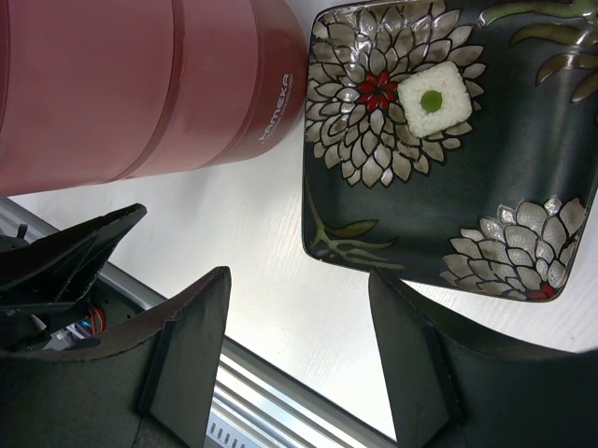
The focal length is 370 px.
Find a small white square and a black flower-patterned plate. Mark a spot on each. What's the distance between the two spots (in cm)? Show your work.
Small white square: pixel (441, 83), depth ≈ 23.2 cm
Black flower-patterned plate: pixel (474, 207), depth ≈ 26.0 cm
Difference in the image plane ≈ 8.5 cm
Depth difference = 26.0 - 23.2 = 2.8 cm
Total distance = √(difference in the image plane² + depth difference²) = √(8.5² + 2.8²) = 8.9 cm
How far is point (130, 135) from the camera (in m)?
0.156
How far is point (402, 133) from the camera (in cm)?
27.0
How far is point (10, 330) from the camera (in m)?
0.362
